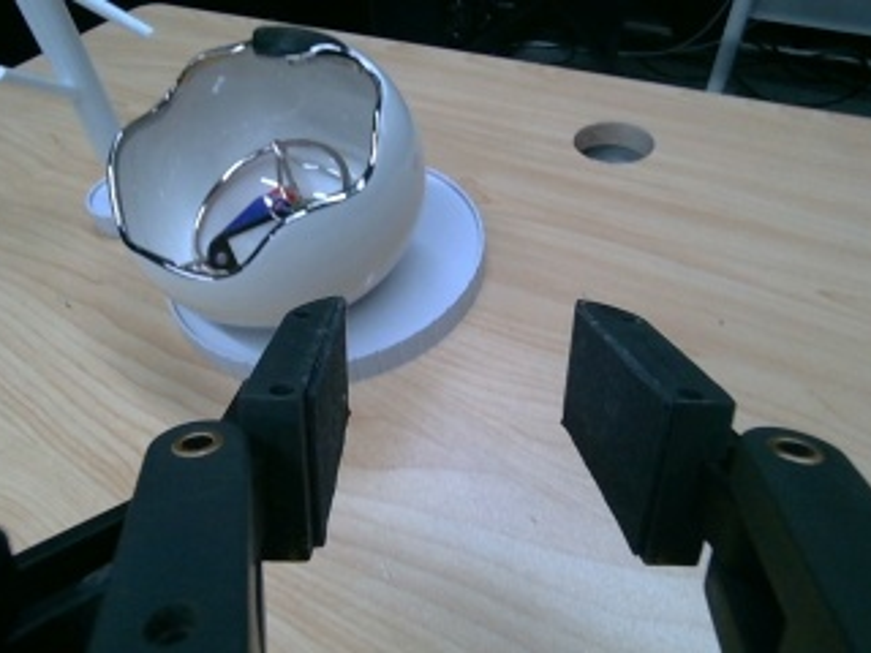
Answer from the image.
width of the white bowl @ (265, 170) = 12.2cm.
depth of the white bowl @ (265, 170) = 30.5cm.
